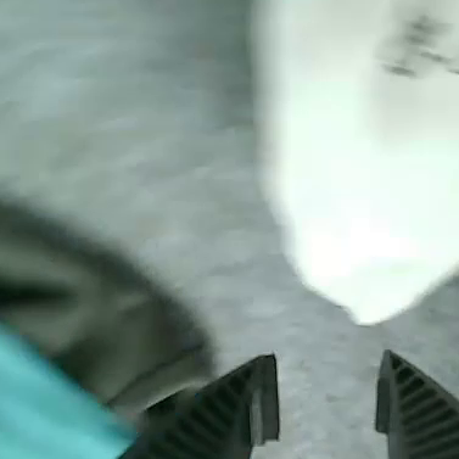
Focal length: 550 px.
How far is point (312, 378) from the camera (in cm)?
21.1
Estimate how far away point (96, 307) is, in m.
0.178
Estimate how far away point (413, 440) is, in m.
0.099
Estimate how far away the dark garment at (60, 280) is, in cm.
17.2
